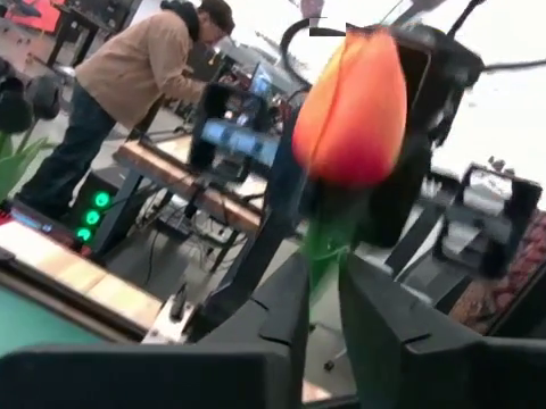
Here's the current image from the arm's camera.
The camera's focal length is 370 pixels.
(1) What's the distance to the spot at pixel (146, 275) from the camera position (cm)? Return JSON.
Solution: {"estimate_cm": 197.7}
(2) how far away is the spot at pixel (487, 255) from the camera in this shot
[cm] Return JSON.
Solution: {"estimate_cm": 18.4}
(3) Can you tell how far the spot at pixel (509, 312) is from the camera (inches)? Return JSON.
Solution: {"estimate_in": 19.8}
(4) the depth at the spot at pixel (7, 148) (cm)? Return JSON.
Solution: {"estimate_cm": 32.1}
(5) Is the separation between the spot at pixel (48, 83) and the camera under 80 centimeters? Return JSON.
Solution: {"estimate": true}
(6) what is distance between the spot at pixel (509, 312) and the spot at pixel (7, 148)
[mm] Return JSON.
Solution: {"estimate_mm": 623}
